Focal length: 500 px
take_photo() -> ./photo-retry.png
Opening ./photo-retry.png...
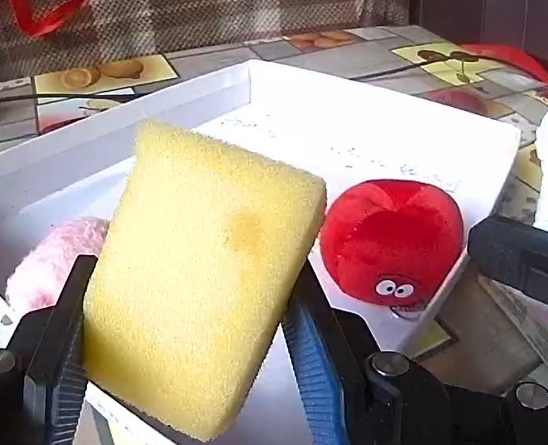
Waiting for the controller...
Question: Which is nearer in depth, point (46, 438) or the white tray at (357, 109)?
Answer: Point (46, 438).

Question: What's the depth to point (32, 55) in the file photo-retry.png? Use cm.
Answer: 59.8 centimeters.

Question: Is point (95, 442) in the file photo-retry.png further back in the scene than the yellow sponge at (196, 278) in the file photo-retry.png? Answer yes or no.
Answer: yes

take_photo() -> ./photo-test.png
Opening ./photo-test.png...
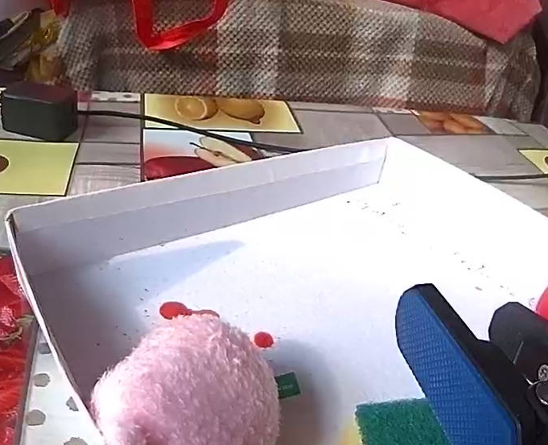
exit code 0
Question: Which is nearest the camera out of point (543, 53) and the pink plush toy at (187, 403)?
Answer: Should be the pink plush toy at (187, 403).

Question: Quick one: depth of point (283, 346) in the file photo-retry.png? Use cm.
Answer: 21.2 centimeters, roughly.

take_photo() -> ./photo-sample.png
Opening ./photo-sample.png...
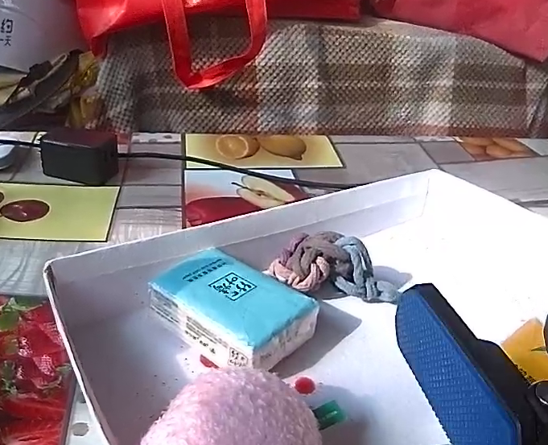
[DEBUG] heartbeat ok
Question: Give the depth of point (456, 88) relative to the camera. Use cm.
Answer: Its depth is about 64.0 centimeters.

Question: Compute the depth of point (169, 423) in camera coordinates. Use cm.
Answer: I'd estimate 14.8 centimeters.

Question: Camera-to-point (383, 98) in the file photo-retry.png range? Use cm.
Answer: Estimated at 36.7 centimeters.

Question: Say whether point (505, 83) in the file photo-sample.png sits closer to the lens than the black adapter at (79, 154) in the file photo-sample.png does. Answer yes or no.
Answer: no

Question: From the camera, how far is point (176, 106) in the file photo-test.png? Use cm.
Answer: 48.6 centimeters or so.

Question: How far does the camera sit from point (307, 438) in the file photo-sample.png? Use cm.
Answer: 15.7 centimeters or so.

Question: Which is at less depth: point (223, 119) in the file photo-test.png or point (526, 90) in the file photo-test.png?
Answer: Going with point (223, 119) in the file photo-test.png.

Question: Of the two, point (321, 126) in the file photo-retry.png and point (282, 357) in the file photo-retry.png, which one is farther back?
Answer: Farther: point (321, 126) in the file photo-retry.png

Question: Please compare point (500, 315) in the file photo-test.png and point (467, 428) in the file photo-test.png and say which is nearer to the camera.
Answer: Point (467, 428) in the file photo-test.png, by the look of it.

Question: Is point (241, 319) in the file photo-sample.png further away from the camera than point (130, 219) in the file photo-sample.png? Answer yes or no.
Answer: no

